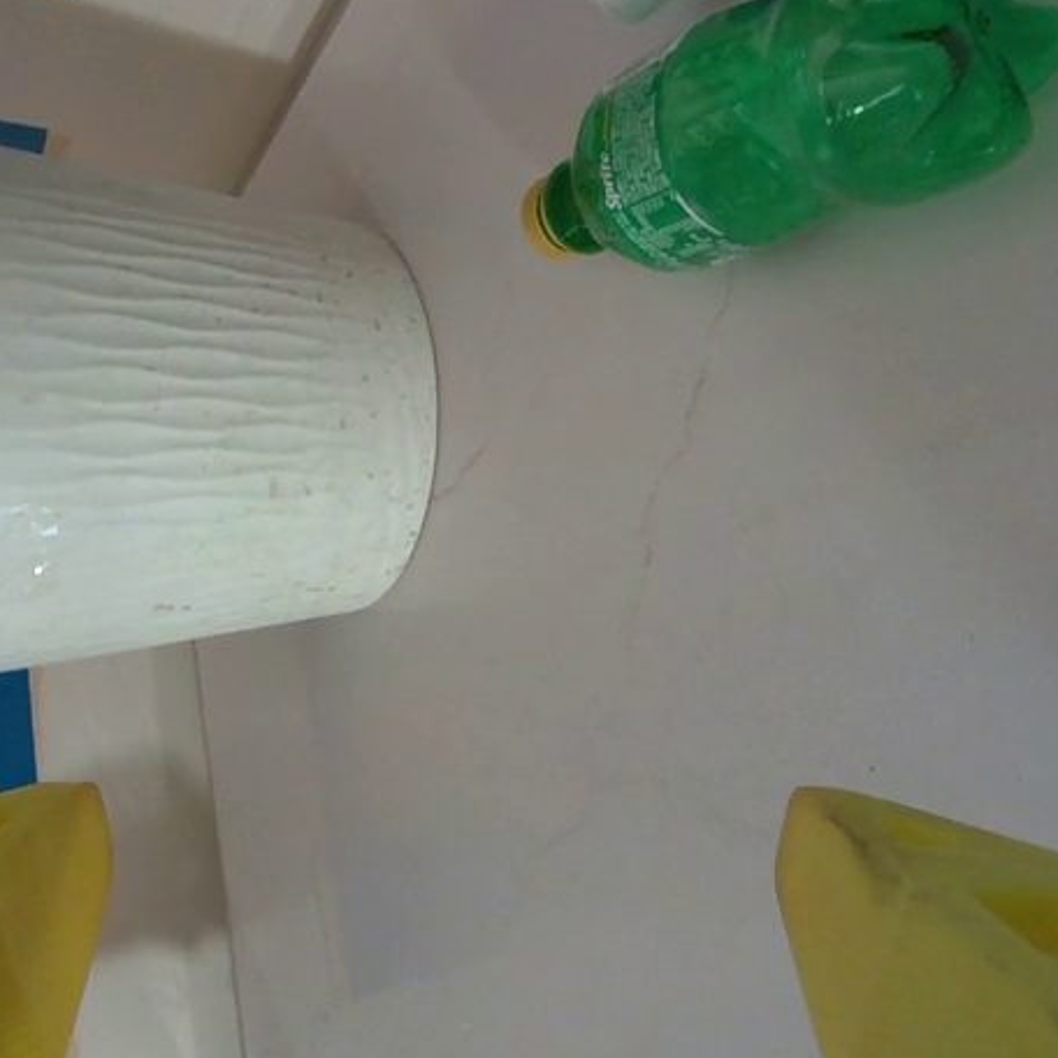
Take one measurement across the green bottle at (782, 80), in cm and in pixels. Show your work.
True span: about 5.1 cm
Endpoints: (758, 0), (824, 213)
Span in the image = sqrt((824 - 758)^2 + (213 - 0)^2) = 223 px
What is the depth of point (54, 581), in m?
0.36
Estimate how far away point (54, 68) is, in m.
0.57
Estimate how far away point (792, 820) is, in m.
0.09
